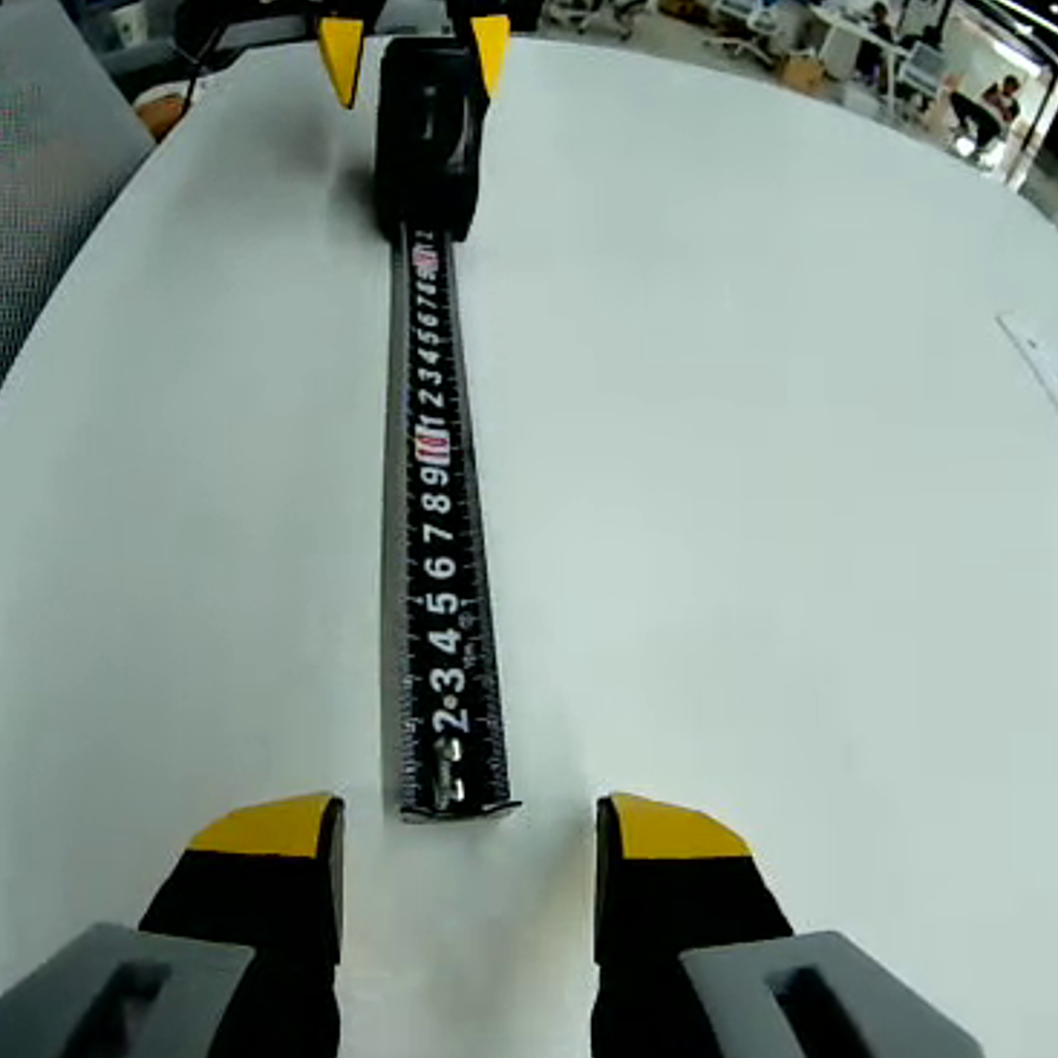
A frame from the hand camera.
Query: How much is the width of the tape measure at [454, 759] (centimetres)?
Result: 2.5
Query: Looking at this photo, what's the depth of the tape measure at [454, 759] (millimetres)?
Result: 124
